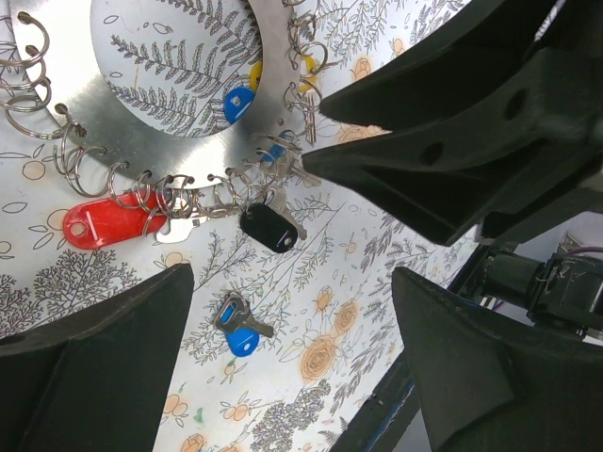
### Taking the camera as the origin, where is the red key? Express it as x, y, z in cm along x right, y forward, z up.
(-9.5, 17.6, 0.2)

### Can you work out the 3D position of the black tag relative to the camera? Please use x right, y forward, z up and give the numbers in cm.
(-2.0, 23.6, 0.4)

